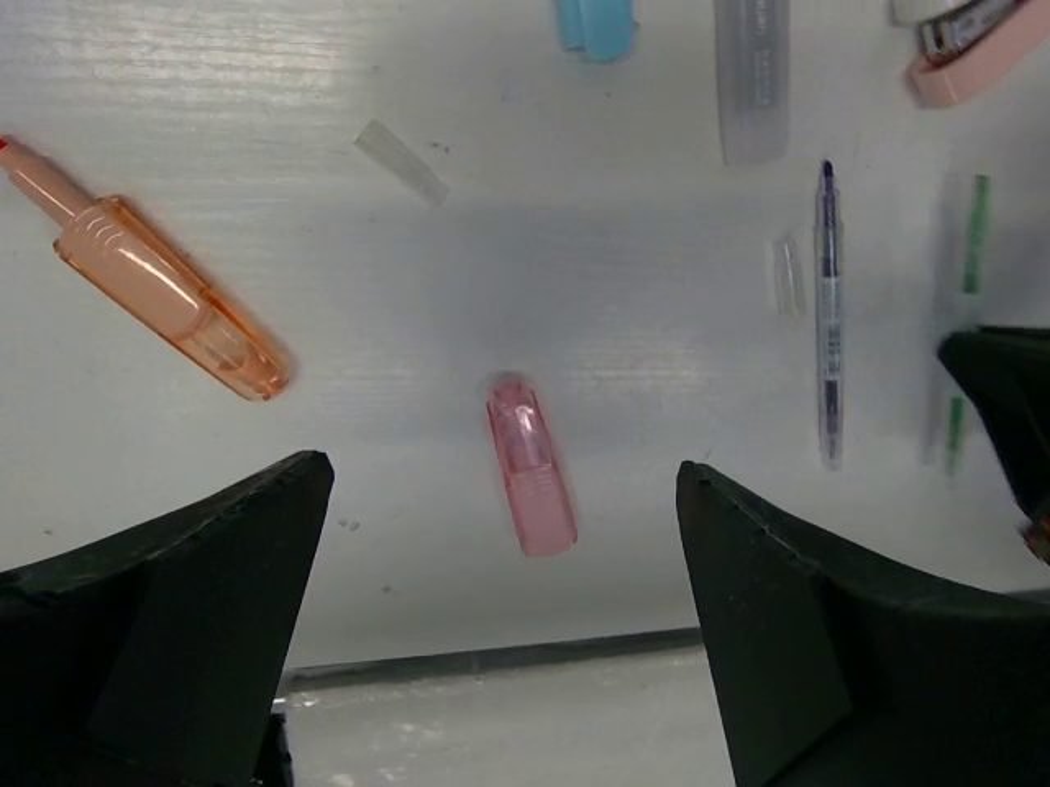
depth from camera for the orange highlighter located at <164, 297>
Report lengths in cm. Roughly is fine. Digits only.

21

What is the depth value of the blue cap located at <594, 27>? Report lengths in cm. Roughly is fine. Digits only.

20

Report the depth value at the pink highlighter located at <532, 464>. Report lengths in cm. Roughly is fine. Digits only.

27

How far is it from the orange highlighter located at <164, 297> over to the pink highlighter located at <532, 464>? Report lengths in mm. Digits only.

150

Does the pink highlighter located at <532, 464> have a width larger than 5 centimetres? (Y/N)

N

